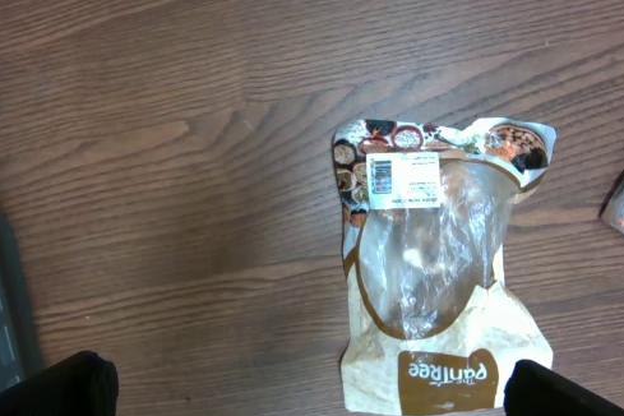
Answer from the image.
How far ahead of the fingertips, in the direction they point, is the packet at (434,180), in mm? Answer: 194 millimetres
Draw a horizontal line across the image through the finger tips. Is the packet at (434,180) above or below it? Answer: Above
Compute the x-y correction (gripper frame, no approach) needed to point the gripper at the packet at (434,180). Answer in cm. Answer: Right 8.7 centimetres, down 2.0 centimetres
